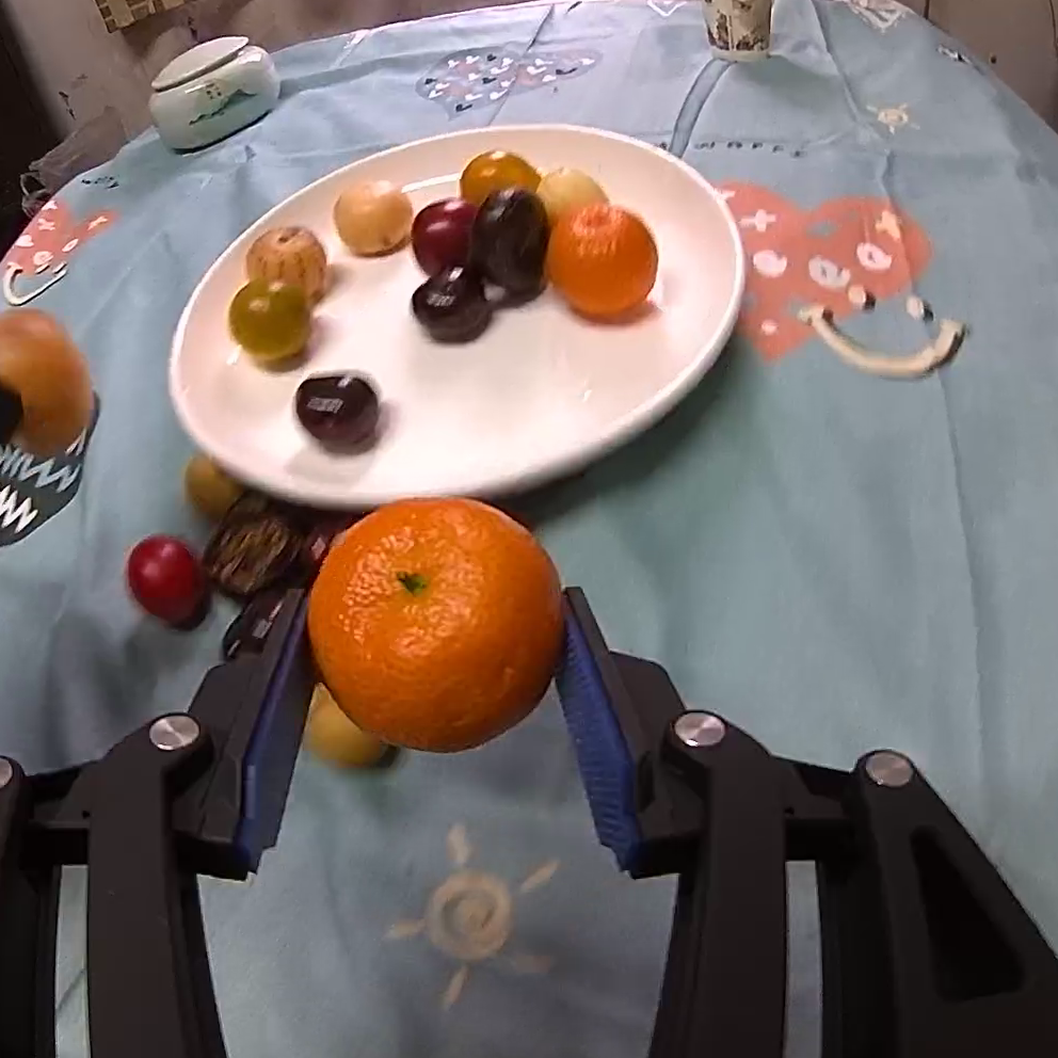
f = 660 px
Question: If the orange seen at x=433, y=612 were moved halfway toward the red tomato seen at x=166, y=579, would it then be right of the red tomato seen at x=166, y=579 in the camera's view?
Answer: Yes

Question: If this picture were rotated 180 degrees, would the red tomato seen at x=166, y=579 end up to the right or left of the orange seen at x=433, y=612?
Answer: Right

